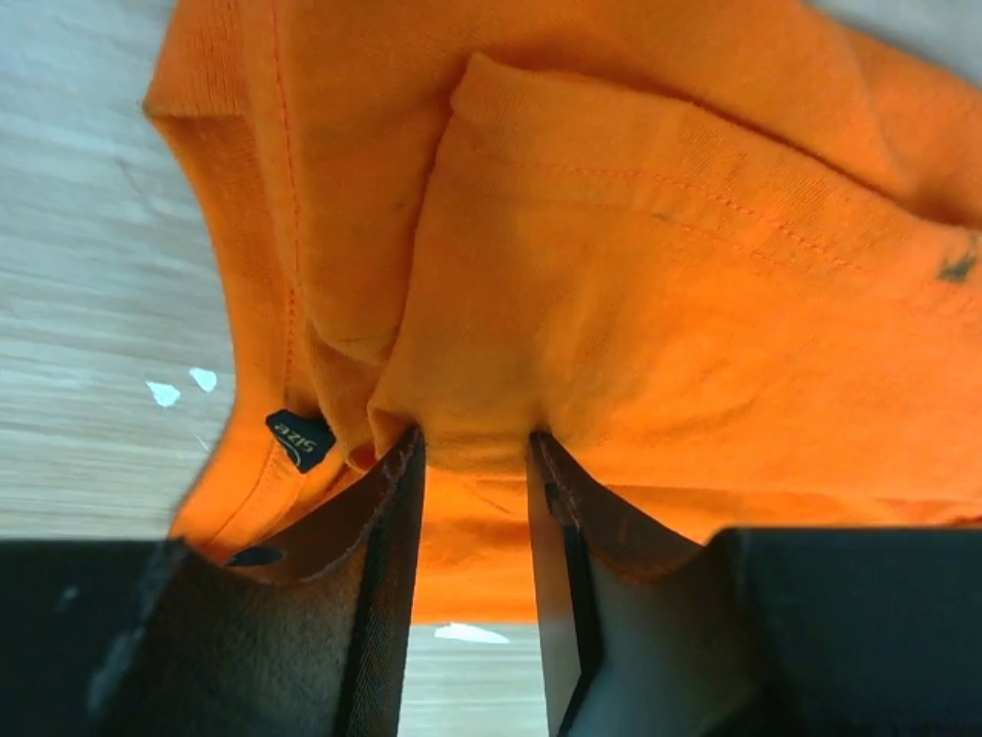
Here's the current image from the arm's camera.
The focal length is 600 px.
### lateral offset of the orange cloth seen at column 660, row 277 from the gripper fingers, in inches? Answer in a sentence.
Compared with the fingertips, the orange cloth seen at column 660, row 277 sits off to the side by 1.6 in to the right.

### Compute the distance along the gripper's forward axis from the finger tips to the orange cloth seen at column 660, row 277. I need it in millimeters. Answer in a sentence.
Measured along the approach axis, the fingertips are short of the orange cloth seen at column 660, row 277 by 18 mm.

